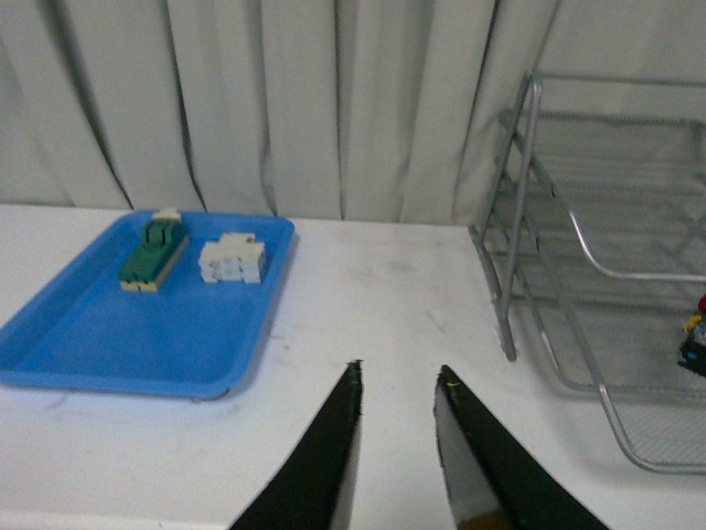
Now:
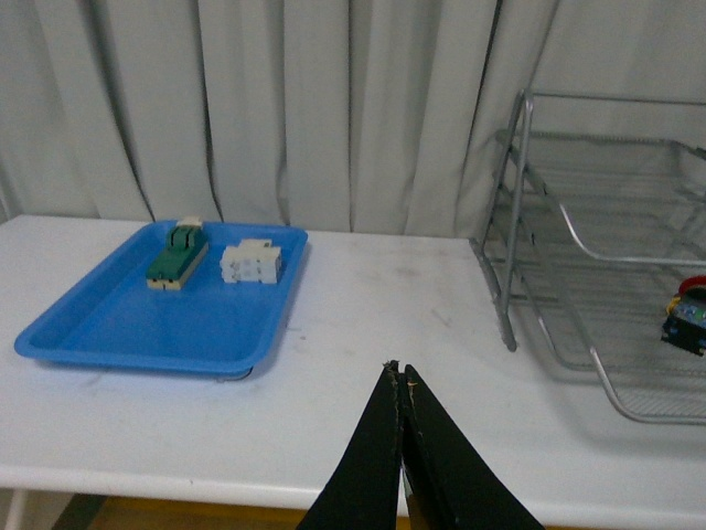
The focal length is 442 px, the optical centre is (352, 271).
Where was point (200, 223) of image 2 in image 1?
[178, 215]
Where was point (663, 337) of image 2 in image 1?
[680, 361]
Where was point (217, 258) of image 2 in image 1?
[197, 255]
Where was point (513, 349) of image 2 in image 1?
[513, 358]
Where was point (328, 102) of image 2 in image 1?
[312, 81]
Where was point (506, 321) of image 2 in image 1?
[506, 327]
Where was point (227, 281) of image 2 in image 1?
[207, 280]
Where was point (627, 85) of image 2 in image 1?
[647, 60]
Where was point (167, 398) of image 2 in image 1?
[137, 422]
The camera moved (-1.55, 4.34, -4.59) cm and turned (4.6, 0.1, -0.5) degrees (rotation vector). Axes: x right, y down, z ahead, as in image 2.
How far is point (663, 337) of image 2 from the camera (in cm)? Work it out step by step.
Same point in image 1: (680, 361)
Lens distortion: small
With the camera's turn undone = (680, 361) rotated by (-4.6, -0.1, 0.5) degrees = (684, 401)
Parallax in y = 401 − 337 = 64 px
Pixels from centre = 401 − 271 = 130 px
Depth = (focal length × move down − pixels from centre × move ahead) / parallax = (442 × 4.34 − 130 × (-4.59)) / 64 = (1918.28 − (-596.7)) / 64 = 2514.98 / 64 = 39.3 cm
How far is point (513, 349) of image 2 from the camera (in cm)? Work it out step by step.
Same point in image 1: (513, 358)
Lens distortion: small
With the camera's turn undone = (513, 358) rotated by (-4.6, -0.1, 0.5) degrees = (514, 397)
Parallax in y = 397 − 349 = 48 px
Pixels from centre = 397 − 271 = 126 px
Depth = (focal length × move down − pixels from centre × move ahead) / parallax = (442 × 4.34 − 126 × (-4.59)) / 48 = (1918.28 − (-578.34)) / 48 = 2496.62 / 48 = 52.0 cm
